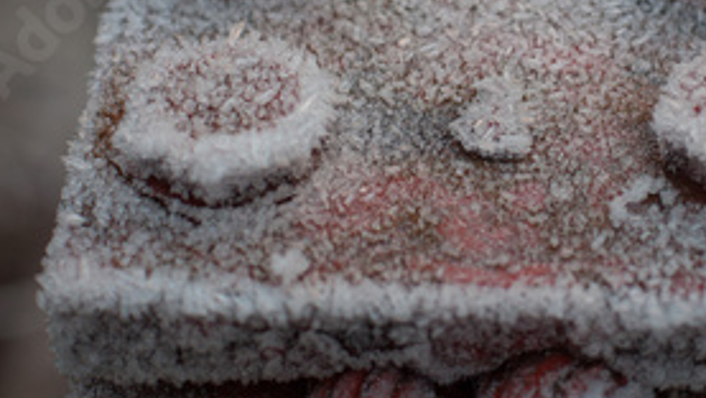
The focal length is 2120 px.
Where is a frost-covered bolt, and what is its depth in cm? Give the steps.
Location: (223, 118)
Edges: (113, 141), (335, 98)
Size in pixels = √((335 - 113)² + (141 - 98)²) = 226 px
True size ≈ 2.4 cm
Distance from the camera = focal length × true size / size in pixels = 2120 × 2.4 / 226 = 22.5 cm
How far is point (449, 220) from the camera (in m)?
0.224
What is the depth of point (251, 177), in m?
0.223
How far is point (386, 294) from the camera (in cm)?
21.6
